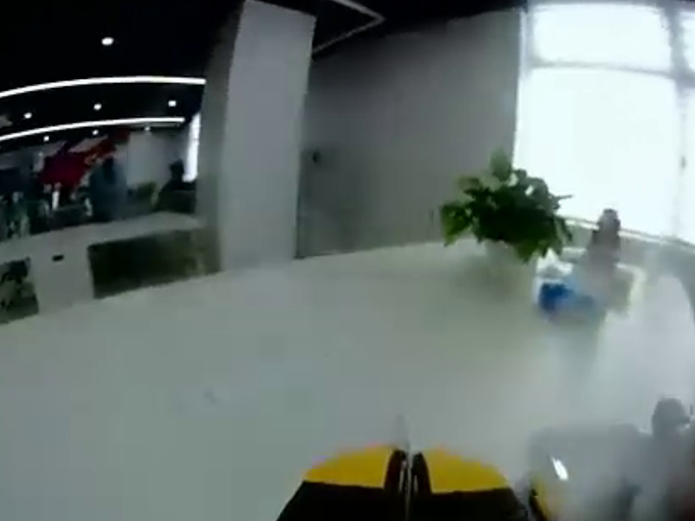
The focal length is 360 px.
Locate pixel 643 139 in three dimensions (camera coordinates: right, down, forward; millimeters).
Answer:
(1685, -779, 1480)

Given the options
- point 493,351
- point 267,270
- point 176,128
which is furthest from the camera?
point 176,128

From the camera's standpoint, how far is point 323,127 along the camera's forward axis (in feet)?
11.49

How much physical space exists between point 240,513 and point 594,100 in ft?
8.14

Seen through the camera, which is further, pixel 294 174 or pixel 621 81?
pixel 294 174

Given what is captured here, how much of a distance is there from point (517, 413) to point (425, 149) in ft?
8.32

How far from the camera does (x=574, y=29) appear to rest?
1653 mm

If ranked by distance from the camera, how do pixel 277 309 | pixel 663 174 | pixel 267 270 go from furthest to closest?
pixel 663 174, pixel 267 270, pixel 277 309

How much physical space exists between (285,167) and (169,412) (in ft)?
8.60

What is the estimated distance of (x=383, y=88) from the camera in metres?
2.89

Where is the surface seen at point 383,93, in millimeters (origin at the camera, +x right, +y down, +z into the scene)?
(267, -1472, 2899)

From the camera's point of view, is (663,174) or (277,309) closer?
(277,309)

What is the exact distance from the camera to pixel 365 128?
3097 mm

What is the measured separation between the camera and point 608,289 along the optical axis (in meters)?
0.72

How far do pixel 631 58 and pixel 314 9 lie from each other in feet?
8.45

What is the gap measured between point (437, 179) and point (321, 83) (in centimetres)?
184.9

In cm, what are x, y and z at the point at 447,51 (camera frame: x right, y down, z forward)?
(70.6, -166.2, 238.3)

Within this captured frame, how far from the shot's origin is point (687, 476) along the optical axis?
2.39 inches

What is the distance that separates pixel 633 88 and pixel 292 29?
8.357ft

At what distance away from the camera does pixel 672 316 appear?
2.220 feet

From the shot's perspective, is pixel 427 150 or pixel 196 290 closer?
pixel 196 290

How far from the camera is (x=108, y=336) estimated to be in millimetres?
579

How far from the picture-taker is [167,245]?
2956 millimetres
